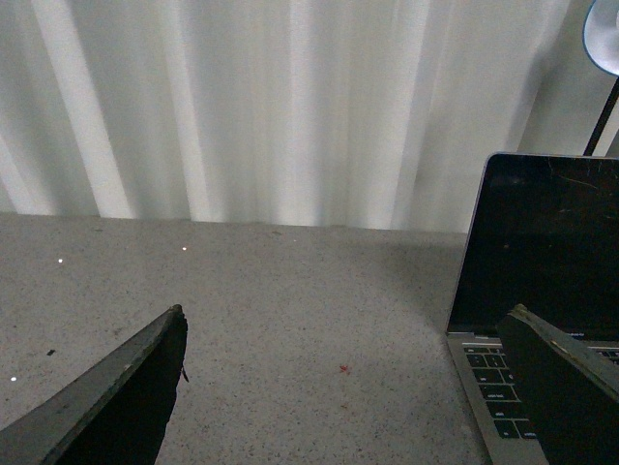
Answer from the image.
the laptop located at x=534, y=234 forward distance from tips along the gripper's pointing direction (centimeters):
24.7
the laptop located at x=534, y=234 left-right offset from the gripper axis (centimeters; positive means right):
21.1
